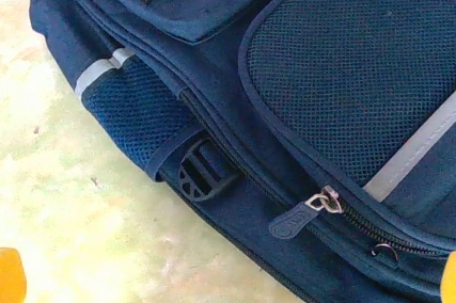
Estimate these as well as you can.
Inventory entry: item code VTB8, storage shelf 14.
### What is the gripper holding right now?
The gripper doesn't appear to be holding anything.

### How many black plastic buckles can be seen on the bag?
One buckle

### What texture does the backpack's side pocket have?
A mesh texture

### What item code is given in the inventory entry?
The item code is VTB8.

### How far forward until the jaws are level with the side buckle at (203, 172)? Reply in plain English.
Something like 12.7 centimeters.

